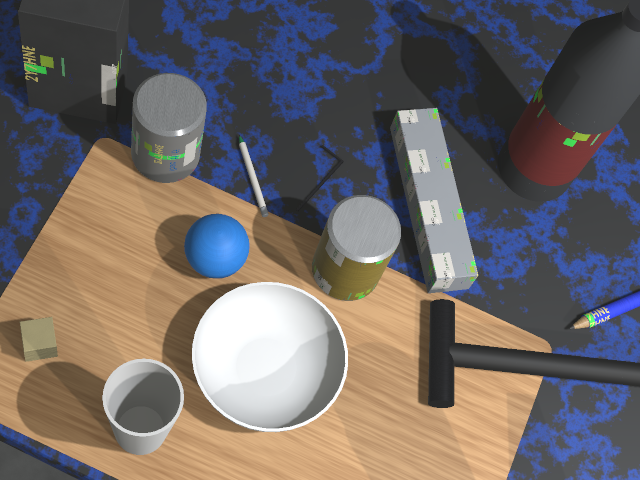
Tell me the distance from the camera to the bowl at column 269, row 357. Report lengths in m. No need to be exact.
1.2 m.
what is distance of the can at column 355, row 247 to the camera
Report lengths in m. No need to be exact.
1.2 m.
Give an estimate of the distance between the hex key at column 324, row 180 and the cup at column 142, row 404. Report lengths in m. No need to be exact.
0.3 m.
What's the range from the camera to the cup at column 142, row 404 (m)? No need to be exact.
1.2 m.
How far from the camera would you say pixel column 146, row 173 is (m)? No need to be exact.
1.3 m.
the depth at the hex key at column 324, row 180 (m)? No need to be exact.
1.3 m.
